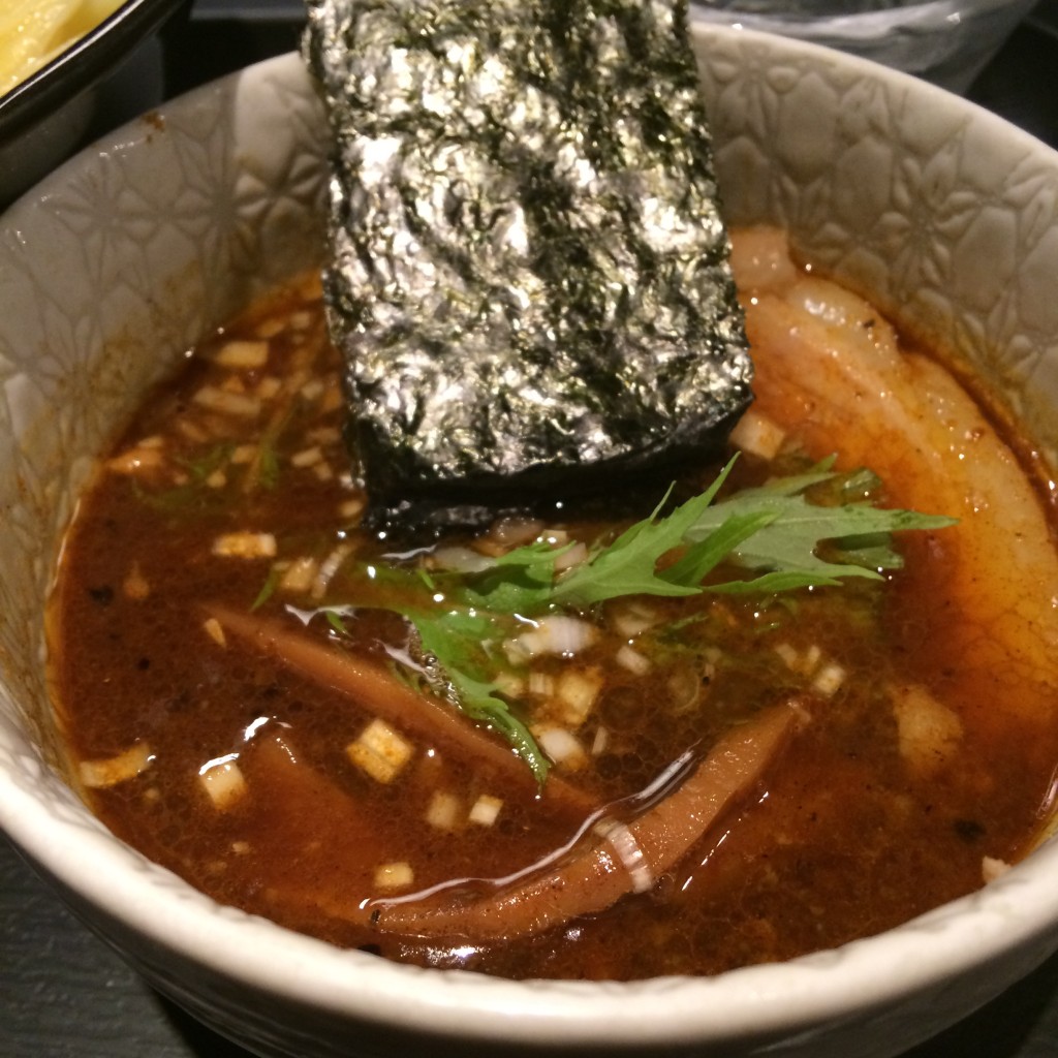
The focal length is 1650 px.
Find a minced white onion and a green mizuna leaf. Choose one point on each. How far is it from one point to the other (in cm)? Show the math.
Minced white onion: pixel (557, 635), depth ≈ 19.6 cm
Green mizuna leaf: pixel (642, 569), depth ≈ 19.2 cm
Difference across the image ≈ 1.3 cm
Depth difference = 19.6 - 19.2 = 0.4 cm
Distance = √(difference across the image² + depth difference²) = √(1.3² + 0.4²) = 1.4 cm
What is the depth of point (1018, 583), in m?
0.202
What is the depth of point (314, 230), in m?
0.237
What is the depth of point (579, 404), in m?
0.202
